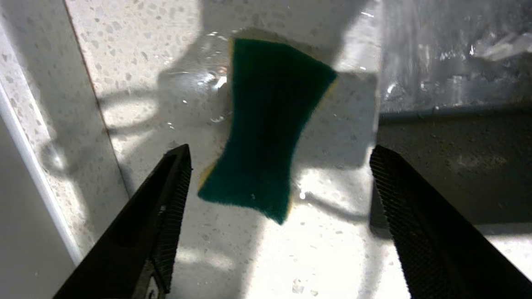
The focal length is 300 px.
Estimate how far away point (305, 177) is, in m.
0.195
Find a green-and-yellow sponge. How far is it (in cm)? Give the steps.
Position in the image: (265, 128)
Edge pixels: (238, 206), (289, 46)
Span in the image = sqrt((289 - 238)**2 + (206 - 46)**2) = 168 px
Actual span ~ 9.4 cm
Depth = focal length * actual span / span in the image = 300 * 9.4 / 168 = 16.8 cm
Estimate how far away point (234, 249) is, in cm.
22.2
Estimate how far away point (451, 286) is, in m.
0.069
